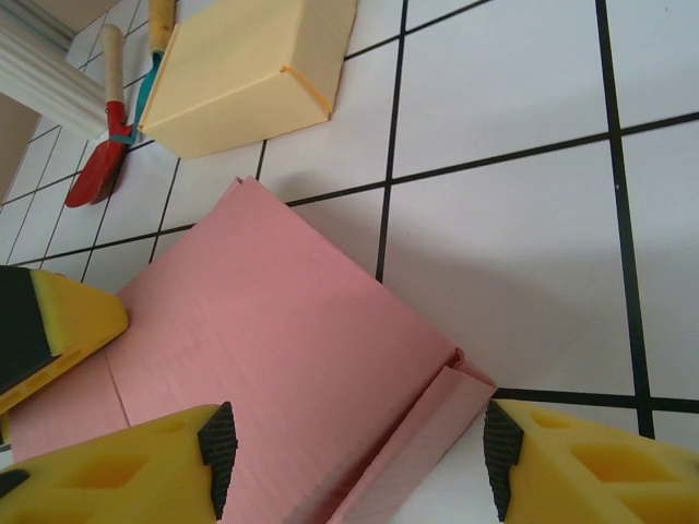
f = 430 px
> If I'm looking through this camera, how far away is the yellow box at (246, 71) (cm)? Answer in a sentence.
From the lens, the yellow box at (246, 71) is about 25.4 centimeters away.
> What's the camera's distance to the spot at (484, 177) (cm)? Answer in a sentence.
The distance between the lens and the spot at (484, 177) is 19.1 centimeters.
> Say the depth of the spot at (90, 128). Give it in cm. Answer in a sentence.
The camera is separated from the spot at (90, 128) by 45.6 centimeters.
